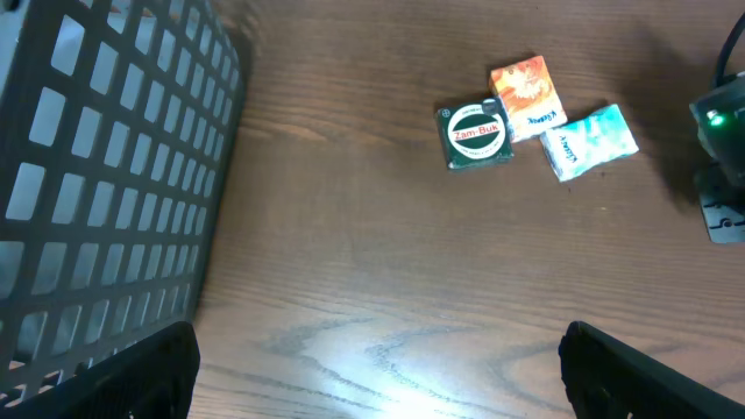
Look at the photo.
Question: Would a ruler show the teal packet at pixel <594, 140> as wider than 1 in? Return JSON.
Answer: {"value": true}

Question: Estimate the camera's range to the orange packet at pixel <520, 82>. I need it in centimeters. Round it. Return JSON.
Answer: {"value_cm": 37}

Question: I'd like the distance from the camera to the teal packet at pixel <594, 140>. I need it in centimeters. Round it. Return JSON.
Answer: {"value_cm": 35}

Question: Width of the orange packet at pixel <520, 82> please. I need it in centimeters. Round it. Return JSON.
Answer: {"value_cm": 5}

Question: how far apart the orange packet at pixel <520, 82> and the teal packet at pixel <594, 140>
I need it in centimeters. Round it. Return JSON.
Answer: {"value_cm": 9}

